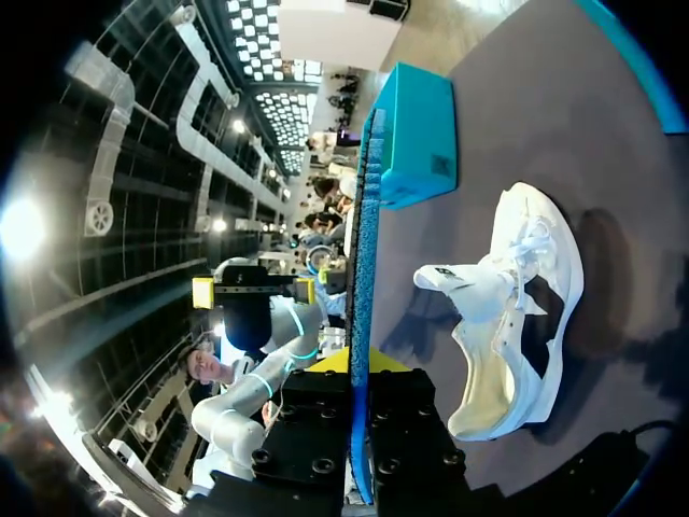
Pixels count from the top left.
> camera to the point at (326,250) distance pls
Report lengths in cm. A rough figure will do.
330 centimeters.
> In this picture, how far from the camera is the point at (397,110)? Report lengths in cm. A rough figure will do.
36 centimeters.
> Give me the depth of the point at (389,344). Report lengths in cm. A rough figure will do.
71 centimeters.
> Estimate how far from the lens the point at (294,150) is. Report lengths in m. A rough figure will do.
6.96 meters.
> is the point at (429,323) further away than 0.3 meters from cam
Yes.
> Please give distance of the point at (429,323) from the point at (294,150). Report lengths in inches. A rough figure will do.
317 inches.
